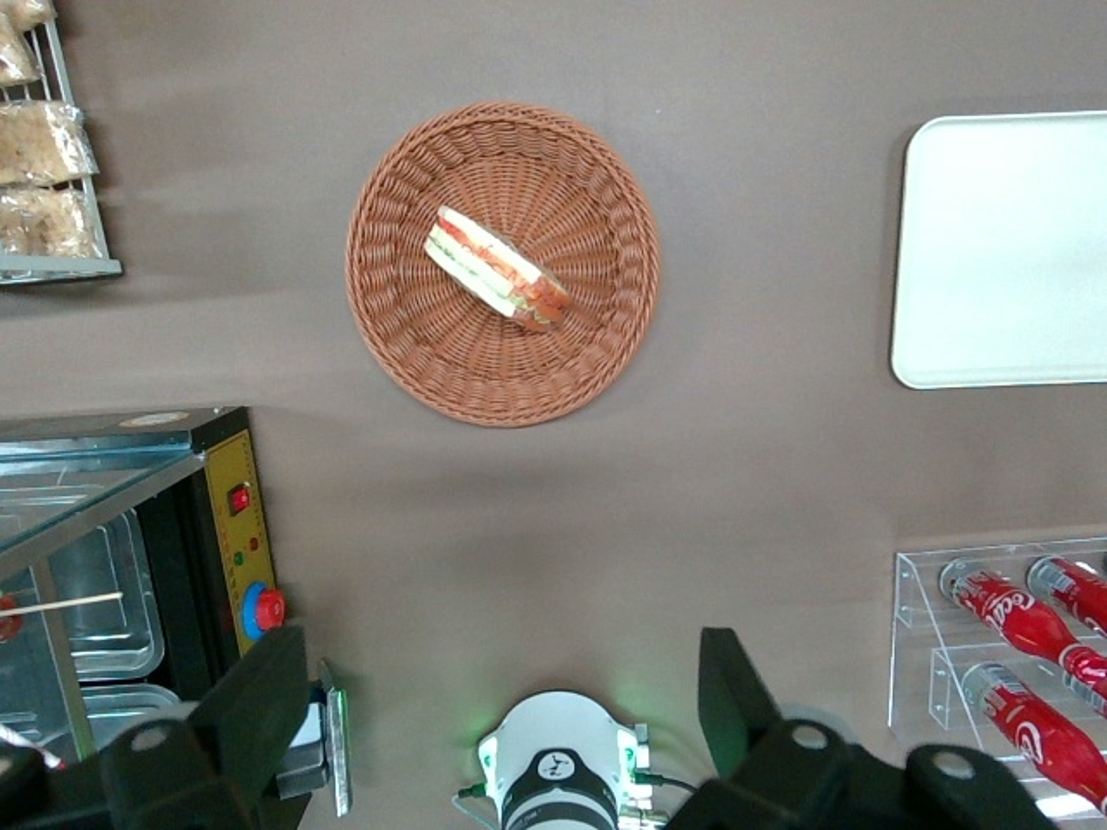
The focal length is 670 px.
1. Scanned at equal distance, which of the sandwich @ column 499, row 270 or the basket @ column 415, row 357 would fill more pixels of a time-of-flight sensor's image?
the basket
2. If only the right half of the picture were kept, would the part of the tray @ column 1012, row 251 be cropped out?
no
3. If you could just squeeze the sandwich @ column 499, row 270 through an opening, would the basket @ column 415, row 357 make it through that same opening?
no
